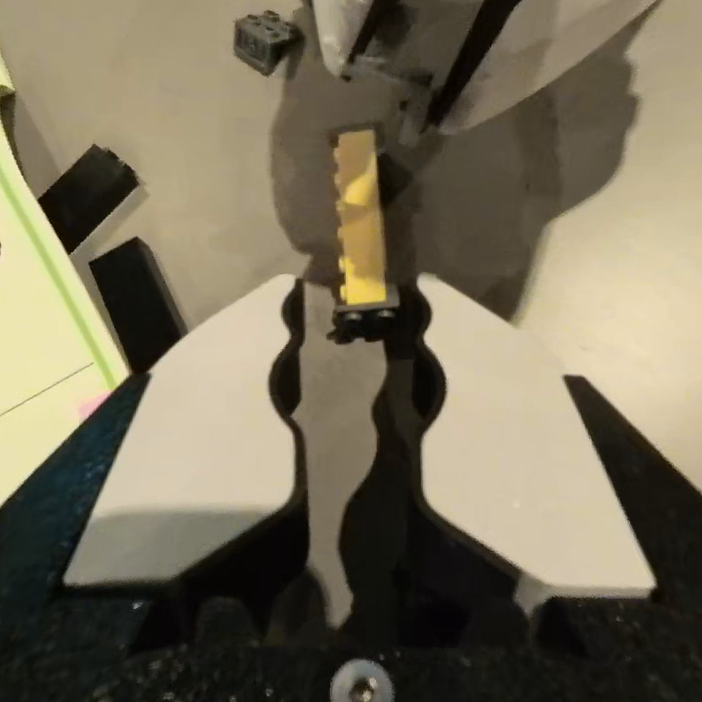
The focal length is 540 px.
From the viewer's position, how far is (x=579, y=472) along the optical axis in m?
0.078

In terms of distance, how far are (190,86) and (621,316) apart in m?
0.149

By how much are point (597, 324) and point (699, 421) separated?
32mm

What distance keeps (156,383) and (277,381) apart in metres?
0.020

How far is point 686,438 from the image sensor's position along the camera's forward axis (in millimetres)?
130

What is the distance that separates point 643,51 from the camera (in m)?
0.152

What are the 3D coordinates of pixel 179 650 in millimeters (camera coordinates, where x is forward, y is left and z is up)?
(54, 16, -29)

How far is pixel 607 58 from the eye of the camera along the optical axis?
0.153 m

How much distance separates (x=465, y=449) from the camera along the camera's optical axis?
0.266ft

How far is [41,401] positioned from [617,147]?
176 millimetres

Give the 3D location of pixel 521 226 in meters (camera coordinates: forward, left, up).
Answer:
(0.147, -0.047, 0.035)

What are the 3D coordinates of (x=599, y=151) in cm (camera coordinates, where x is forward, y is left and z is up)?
(14.8, -7.0, 5.7)

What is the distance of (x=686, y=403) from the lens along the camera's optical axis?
13.1 centimetres

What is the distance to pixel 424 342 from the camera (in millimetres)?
102

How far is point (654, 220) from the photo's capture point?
5.57 inches

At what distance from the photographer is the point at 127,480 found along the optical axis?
0.076 m
